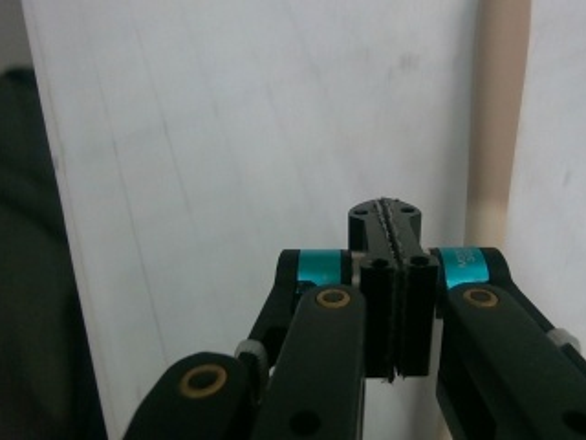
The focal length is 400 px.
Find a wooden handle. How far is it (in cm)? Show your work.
Position in the image: (497, 110)
Endpoints: (471, 120), (517, 124)
Apparent size = sqrt((517 - 471)^2 + (124 - 120)^2) = 46 px
Real size ≈ 1.9 cm
Depth = focal length * real size / apparent size = 400 * 1.9 / 46 = 16.5 cm
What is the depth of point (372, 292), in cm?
7.5
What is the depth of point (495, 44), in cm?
17.8
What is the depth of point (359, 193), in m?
0.162
